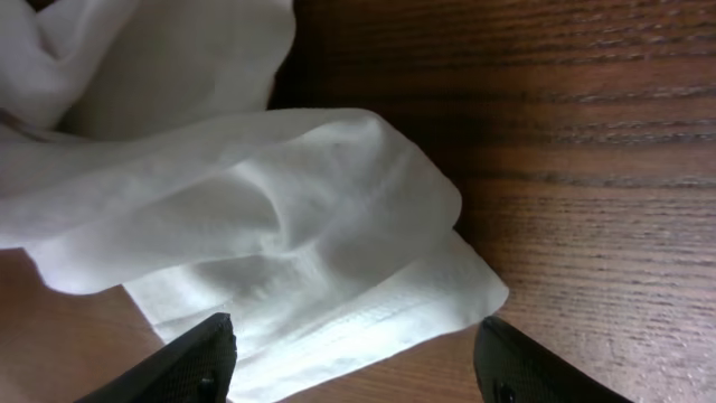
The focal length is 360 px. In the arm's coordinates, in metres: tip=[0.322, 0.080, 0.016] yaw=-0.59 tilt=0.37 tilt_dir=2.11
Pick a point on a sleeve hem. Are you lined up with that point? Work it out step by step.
Sleeve hem: at (369, 302)
Where the gripper would land: (366, 313)
Error right in the image: about 0.001 m
Error up in the image: about 0.003 m
Image right, in the arm's axes = (cos(yaw), sin(yaw)) = (cos(-0.59), sin(-0.59)) = (0.831, -0.556)
Image up, in the arm's axes = (-sin(yaw), cos(yaw)) = (0.556, 0.831)
Move = error right * image right + error up * image up = 0.001 * (0.831, -0.556) + 0.003 * (0.556, 0.831) = (0.002, 0.002) m
Target = tip + move = (0.322, 0.080) + (0.002, 0.002) = (0.324, 0.082) m
Length of the move = sqrt(0.002^2 + 0.002^2) = 0.003 m
Lined up (within 0.02 m)? 0.003 < 0.02, so yes
